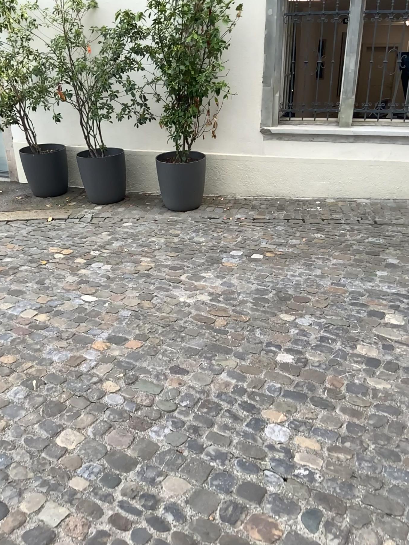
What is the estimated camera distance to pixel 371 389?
228 cm

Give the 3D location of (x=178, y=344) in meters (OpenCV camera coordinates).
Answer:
(-0.15, 0.41, 2.70)

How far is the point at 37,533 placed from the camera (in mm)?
1648

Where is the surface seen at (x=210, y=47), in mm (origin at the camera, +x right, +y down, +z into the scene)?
(53, -2099, 4466)

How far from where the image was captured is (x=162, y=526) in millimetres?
1654

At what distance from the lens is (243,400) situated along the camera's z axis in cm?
224

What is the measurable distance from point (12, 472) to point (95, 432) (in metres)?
0.36

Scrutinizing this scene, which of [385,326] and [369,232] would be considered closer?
[385,326]

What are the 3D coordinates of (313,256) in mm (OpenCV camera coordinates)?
(870, -124, 3821)

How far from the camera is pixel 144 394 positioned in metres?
2.31

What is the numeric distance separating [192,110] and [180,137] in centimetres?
29

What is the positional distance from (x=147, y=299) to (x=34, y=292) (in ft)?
2.72

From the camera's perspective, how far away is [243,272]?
3571 mm

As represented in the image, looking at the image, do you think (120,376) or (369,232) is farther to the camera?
(369,232)

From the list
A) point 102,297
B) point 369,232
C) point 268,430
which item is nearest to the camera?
point 268,430

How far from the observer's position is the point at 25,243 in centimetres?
436

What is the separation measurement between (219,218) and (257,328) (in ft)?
7.20

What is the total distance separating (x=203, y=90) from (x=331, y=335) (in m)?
2.85

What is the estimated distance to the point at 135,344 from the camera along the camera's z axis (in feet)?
8.90

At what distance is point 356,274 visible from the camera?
3.46m

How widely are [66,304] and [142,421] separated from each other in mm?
1319

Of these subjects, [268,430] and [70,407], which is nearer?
[268,430]

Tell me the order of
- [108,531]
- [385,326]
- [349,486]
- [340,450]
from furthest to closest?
1. [385,326]
2. [340,450]
3. [349,486]
4. [108,531]
